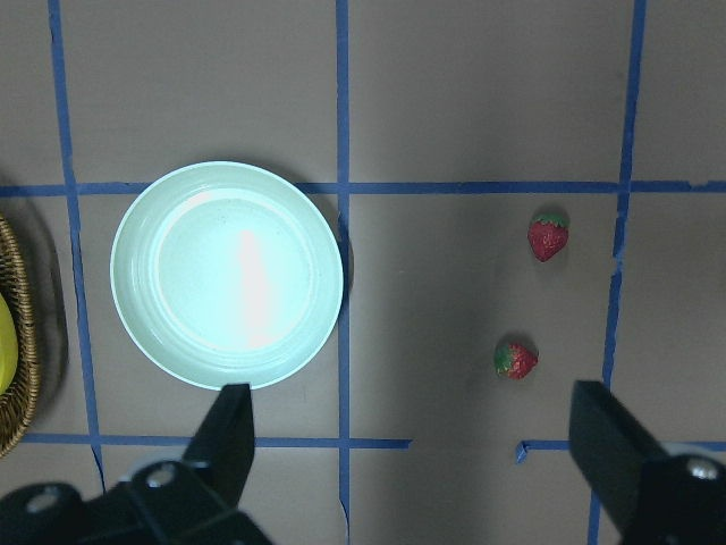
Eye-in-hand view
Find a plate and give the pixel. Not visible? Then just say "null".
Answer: (227, 273)
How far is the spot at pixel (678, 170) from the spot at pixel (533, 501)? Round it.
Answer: Approximately 33 cm.
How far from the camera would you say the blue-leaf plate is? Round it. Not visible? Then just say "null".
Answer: null
